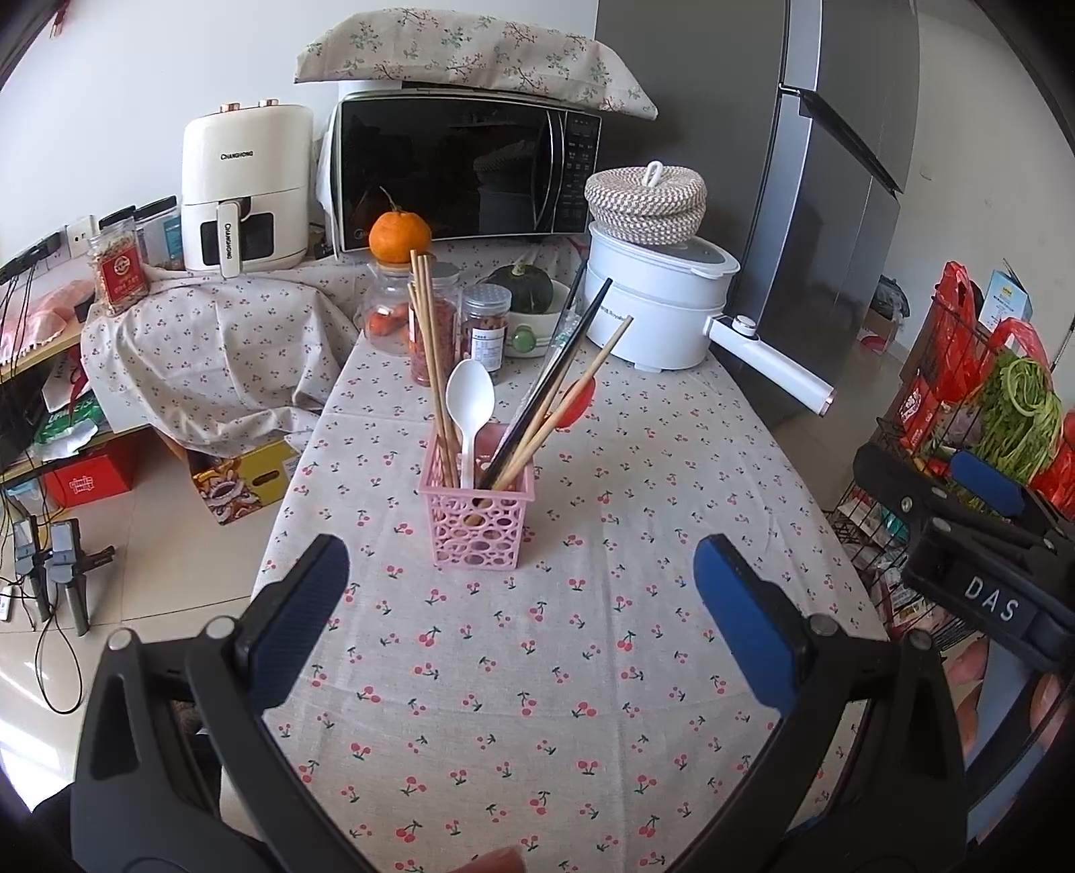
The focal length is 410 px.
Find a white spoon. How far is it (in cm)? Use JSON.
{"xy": [471, 398], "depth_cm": 29.9}
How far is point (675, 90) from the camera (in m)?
0.585
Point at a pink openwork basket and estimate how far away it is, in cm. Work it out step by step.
Pixel: (476, 528)
Edges: (423, 495), (524, 521)
Apparent size = sqrt((524 - 423)^2 + (521 - 495)^2) = 104 px
Real size ≈ 7.2 cm
Depth = focal length * real size / apparent size = 410 * 7.2 / 104 = 28.4 cm
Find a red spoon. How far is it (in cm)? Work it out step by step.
Pixel: (580, 404)
Edges: (562, 429), (595, 382)
Apparent size = sqrt((595 - 562)^2 + (429 - 382)^2) = 57 px
Real size ≈ 3.9 cm
Depth = focal length * real size / apparent size = 410 * 3.9 / 57 = 28.1 cm
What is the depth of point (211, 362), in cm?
52.2
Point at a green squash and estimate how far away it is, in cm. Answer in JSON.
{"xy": [528, 283], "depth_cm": 55.0}
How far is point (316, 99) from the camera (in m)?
0.552
